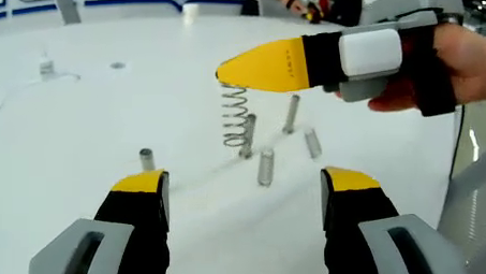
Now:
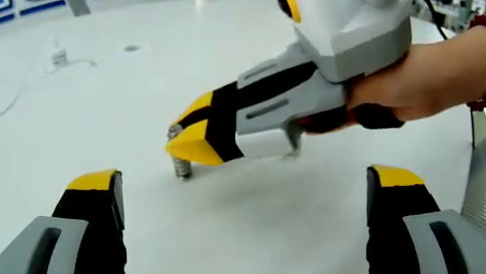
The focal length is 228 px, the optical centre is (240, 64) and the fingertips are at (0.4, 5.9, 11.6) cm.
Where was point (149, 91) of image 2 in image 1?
[131, 112]
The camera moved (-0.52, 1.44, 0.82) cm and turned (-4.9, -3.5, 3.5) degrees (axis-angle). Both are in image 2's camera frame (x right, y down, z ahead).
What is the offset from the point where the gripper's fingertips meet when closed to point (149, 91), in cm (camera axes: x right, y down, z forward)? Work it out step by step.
Same point in image 1: (131, 112)
Lens distortion: too large to triangulate
Depth by eye: about 31.9 cm
Right of the camera: about -13.6 cm
Down from the camera: about 4.1 cm
From the fingertips = (right, down, depth) - fingertips = (-13.6, 4.1, 31.9) - (0.4, 5.9, 11.6) = (-14.0, -1.8, 20.3) cm
Between the fingers? no
